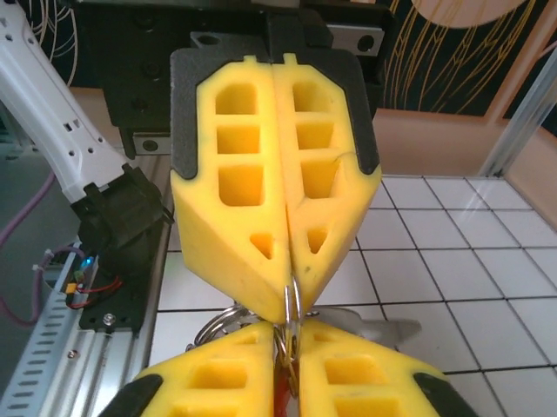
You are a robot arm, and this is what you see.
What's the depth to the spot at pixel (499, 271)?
552 mm
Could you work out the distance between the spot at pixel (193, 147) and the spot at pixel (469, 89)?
775 mm
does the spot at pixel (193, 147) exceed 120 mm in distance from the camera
no
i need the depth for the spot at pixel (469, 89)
694 mm
